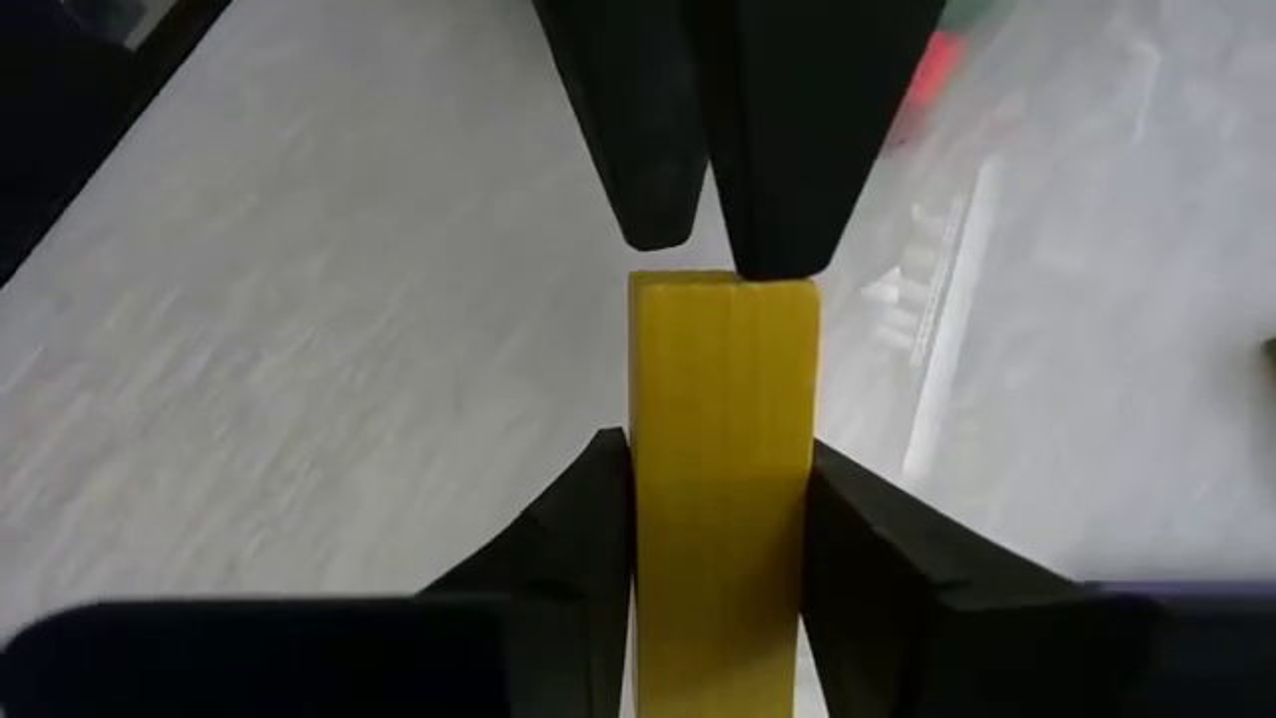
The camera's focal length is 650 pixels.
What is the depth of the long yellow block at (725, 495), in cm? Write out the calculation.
Physical size ≈ 2.2 cm
Edges: (637, 495), (802, 495)
Size in the image = 802 - 637 = 165 px
Depth = focal length × physical size / size in the image = 650 × 2.2 / 165 = 8.7 cm
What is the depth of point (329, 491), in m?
0.222
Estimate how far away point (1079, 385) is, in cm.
22.6
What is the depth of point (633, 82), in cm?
10.7
